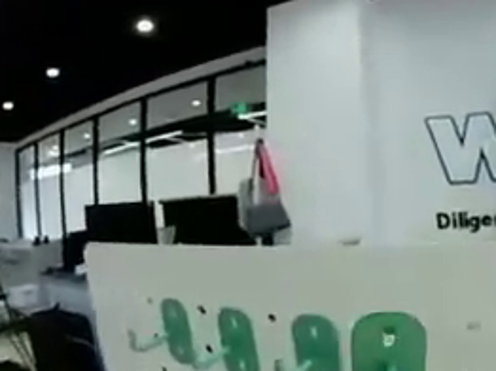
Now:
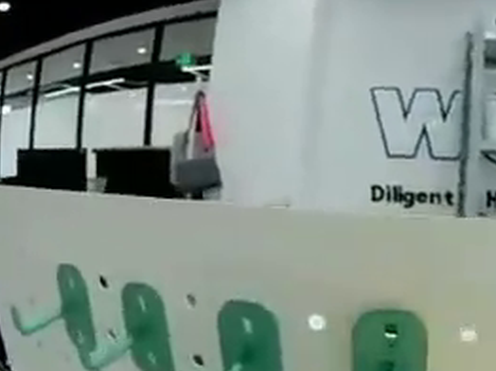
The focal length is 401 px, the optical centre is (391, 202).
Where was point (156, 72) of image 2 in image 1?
[213, 123]
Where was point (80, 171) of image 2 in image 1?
[149, 222]
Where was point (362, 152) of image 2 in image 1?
[424, 182]
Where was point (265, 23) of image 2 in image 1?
[314, 67]
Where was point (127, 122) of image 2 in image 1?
[191, 172]
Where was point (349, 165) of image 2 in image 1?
[412, 196]
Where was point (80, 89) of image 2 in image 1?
[140, 144]
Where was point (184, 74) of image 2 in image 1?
[242, 122]
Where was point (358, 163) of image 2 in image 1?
[421, 193]
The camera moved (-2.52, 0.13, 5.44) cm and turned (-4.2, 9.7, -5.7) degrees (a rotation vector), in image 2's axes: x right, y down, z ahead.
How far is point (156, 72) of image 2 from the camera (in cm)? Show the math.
In image 1: (213, 123)
Lens distortion: too large to triangulate
Estimated depth: about 313.2 cm
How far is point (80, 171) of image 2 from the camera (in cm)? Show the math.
In image 1: (149, 222)
Lens distortion: too large to triangulate
Estimated depth: about 208.2 cm
